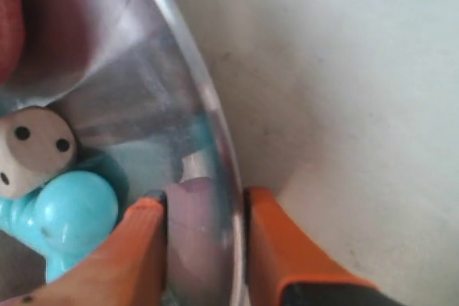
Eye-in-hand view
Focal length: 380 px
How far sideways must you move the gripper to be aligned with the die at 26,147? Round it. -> left 6 centimeters
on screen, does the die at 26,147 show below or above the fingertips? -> above
